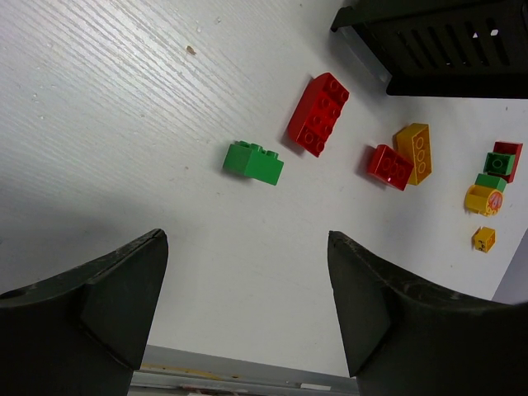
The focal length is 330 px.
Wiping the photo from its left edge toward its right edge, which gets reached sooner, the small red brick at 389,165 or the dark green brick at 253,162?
The dark green brick
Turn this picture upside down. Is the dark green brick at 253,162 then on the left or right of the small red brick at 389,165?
Right
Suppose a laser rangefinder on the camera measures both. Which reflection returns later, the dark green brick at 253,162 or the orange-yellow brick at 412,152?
The orange-yellow brick
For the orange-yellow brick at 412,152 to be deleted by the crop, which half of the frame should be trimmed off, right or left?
Right
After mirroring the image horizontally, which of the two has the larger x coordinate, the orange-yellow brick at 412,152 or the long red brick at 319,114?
The long red brick
